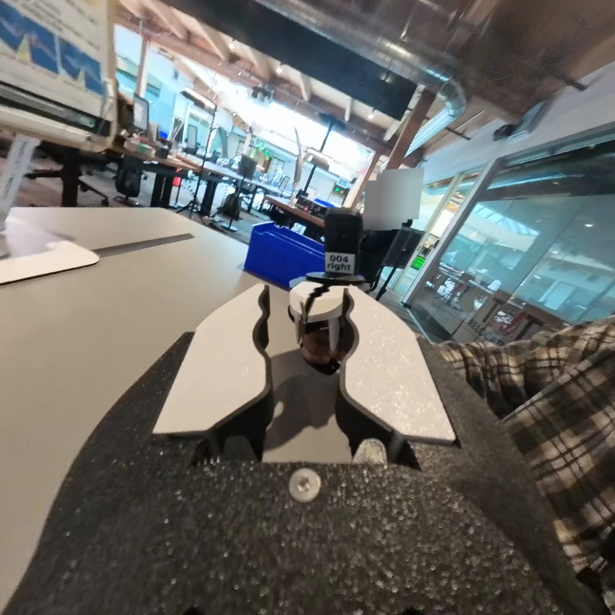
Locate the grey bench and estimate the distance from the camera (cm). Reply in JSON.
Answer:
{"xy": [100, 316], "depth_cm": 28.7}

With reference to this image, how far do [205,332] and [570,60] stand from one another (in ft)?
14.720

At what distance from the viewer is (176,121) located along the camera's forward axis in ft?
10.236

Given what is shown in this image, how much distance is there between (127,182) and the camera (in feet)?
9.380

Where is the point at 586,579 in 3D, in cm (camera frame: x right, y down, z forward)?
(25.8, 25.2, 23.9)

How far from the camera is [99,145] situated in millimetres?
358

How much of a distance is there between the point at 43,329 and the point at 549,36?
435.5 centimetres

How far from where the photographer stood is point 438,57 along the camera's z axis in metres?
2.905

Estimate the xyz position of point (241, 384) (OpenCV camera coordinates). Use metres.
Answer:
(-0.019, 0.022, 0.073)

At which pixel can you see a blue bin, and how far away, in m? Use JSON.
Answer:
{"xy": [282, 256], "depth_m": 0.592}

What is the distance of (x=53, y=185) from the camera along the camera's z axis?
262.9 centimetres

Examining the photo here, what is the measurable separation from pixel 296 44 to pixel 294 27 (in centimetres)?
15.2

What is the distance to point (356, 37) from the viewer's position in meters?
2.948

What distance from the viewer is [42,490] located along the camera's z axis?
0.148 m

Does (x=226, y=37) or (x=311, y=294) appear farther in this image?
(x=226, y=37)

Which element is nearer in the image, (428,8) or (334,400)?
(334,400)

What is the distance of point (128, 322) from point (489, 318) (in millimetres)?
3369

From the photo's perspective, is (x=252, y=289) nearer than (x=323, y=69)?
Yes

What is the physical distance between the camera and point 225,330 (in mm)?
94

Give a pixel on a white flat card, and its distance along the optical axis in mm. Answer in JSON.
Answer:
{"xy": [43, 263], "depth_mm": 320}
